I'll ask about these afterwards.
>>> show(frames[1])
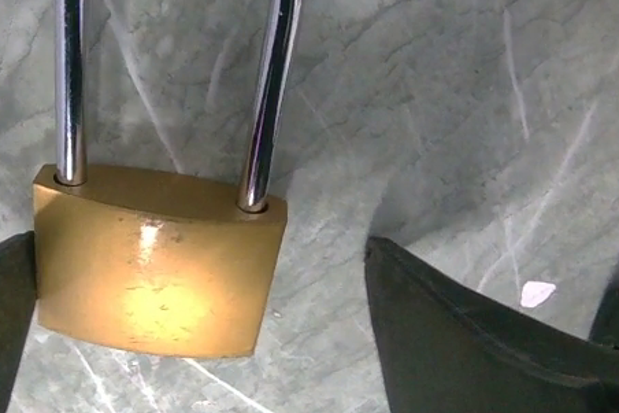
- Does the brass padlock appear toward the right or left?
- Left.
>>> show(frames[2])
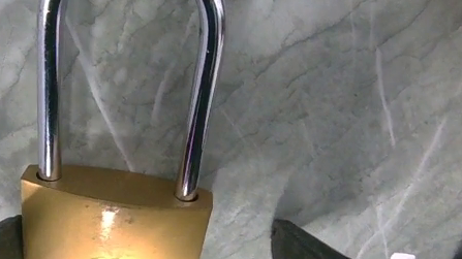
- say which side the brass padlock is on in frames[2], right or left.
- Left.
